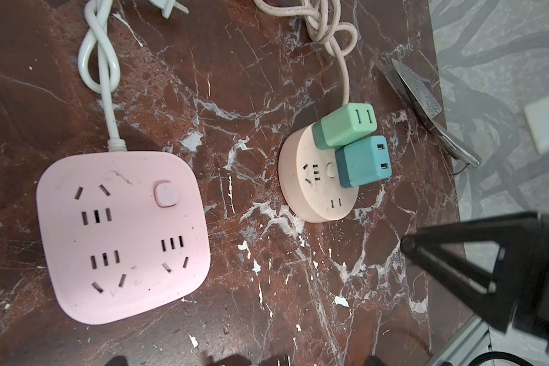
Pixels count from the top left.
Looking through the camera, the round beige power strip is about 27 centimetres away.
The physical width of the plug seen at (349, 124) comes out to 3 centimetres.
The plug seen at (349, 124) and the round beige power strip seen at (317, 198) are 7 centimetres apart.
